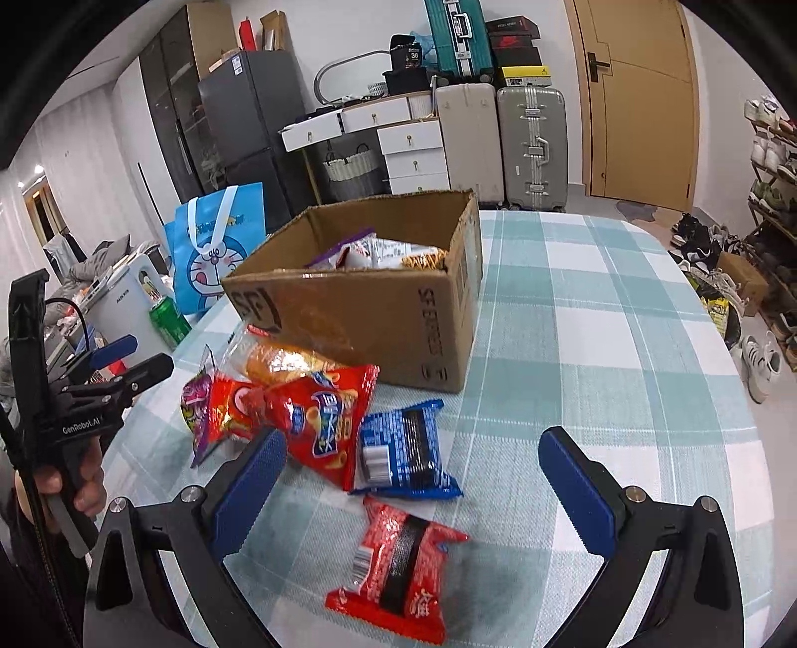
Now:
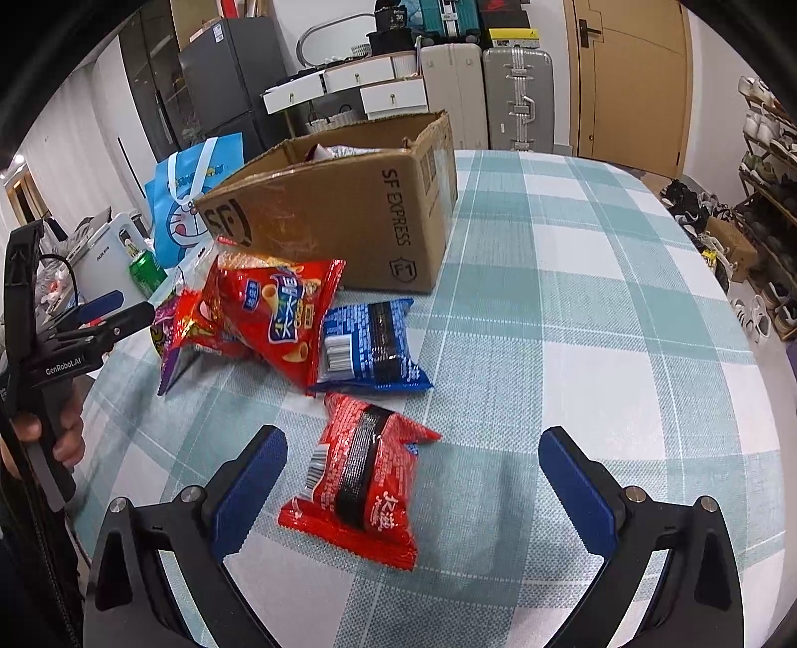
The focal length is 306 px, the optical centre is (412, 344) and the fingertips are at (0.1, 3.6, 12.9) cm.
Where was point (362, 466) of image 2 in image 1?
[402, 569]
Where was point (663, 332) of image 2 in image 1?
[673, 423]
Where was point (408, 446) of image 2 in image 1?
[440, 546]
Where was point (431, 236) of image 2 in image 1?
[461, 341]
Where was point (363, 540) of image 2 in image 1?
[401, 622]
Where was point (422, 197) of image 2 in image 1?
[456, 311]
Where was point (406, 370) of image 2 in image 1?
[439, 479]
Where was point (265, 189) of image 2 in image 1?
[297, 287]
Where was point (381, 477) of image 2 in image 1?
[420, 578]
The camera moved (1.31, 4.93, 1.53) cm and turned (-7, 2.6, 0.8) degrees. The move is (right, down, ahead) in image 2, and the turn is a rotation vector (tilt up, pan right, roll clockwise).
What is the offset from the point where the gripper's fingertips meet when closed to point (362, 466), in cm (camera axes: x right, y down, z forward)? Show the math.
Match in image 1: (402, 569)
Lens distortion: too large to triangulate
Estimated depth ≈ 13.0 cm
Right of the camera ≈ -2.3 cm
Down from the camera ≈ 5.5 cm
From the fingertips = (right, down, depth) - fingertips = (-2.3, 5.5, 13.0) - (0.1, 3.6, 12.9) = (-2.4, 1.9, 0.1) cm
If I closed now, would that point be between the fingertips? no
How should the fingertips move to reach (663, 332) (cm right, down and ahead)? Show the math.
Match in image 1: (673, 423)
Lens distortion: too large to triangulate
Estimated depth ≈ 18.2 cm
Right of the camera ≈ 19.8 cm
Down from the camera ≈ -0.9 cm
From the fingertips = (right, down, depth) - fingertips = (19.8, -0.9, 18.2) - (0.1, 3.6, 12.9) = (19.7, -4.5, 5.3) cm
If I closed now, would that point be between the fingertips? no
